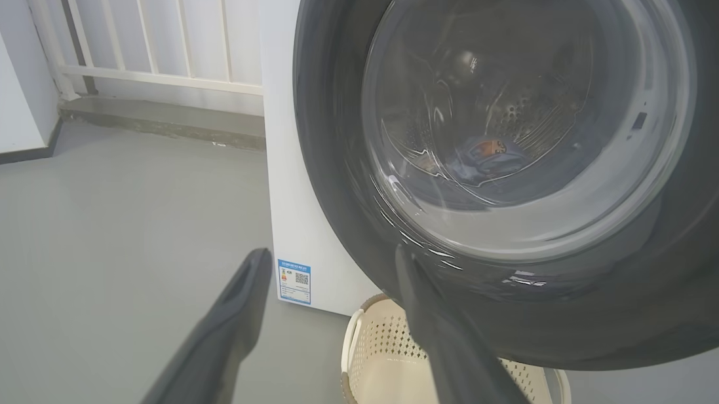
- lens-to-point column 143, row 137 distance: 136.5 centimeters
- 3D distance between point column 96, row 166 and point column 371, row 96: 119.3 centimeters
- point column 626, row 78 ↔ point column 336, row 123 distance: 34.7 centimeters
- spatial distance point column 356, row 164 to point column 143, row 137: 133.5 centimeters
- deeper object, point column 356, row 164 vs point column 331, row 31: point column 356, row 164
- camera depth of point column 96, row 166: 111.4 centimeters
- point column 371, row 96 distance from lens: 44.2 centimeters
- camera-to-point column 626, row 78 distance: 37.7 centimeters
